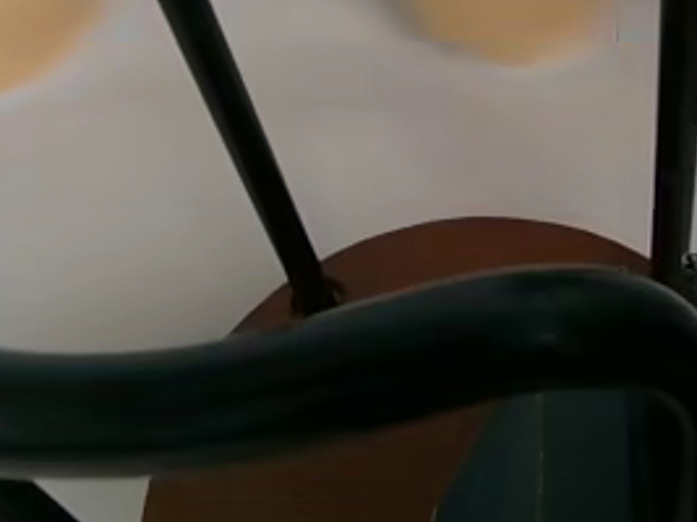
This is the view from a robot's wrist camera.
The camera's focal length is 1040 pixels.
Would you say the spot at pixel (x=669, y=405) is behind the spot at pixel (x=408, y=90), depth-wise, from the camera's view? Answer yes or no. no
Camera-to-spot at pixel (x=515, y=43) range? Say it as you would aloud. twenty-six centimetres
Quick one: depth of the spot at pixel (x=22, y=14)? Say it as you would aloud. twenty-eight centimetres
What distance separates the spot at pixel (x=669, y=405) from the spot at pixel (x=22, y=14)? Say it as you would aloud. twenty-five centimetres
